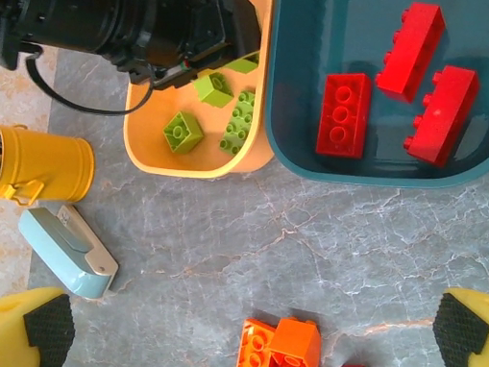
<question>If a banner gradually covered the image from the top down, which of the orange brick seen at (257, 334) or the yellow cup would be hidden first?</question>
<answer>the yellow cup</answer>
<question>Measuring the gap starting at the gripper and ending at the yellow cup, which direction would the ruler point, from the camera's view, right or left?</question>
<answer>left</answer>
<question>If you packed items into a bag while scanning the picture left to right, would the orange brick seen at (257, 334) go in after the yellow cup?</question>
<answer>yes</answer>
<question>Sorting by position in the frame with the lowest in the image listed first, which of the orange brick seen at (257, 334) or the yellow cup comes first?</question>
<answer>the orange brick</answer>
